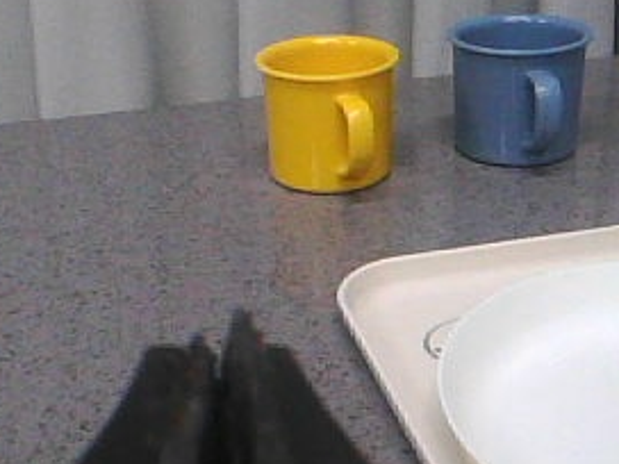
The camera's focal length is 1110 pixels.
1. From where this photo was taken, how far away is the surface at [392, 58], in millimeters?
610 mm.
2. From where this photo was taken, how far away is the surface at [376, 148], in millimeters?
609 mm.
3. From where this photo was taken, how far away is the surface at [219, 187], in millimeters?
627 mm.
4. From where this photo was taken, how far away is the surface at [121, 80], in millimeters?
748 mm.
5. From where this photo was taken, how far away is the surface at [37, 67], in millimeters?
732 mm.
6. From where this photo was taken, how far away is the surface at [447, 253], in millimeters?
512 mm.
